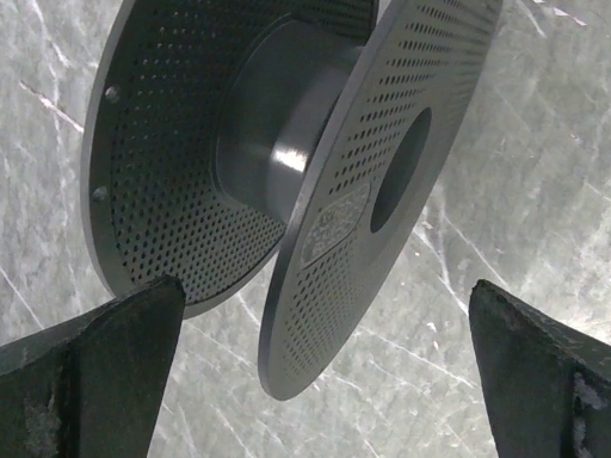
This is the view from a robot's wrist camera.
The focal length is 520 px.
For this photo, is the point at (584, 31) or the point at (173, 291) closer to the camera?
the point at (173, 291)

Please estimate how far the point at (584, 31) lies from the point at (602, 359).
22.5 cm

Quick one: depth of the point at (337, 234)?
15.2 cm

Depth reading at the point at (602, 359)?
8.4 cm

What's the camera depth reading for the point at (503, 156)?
28.3 cm

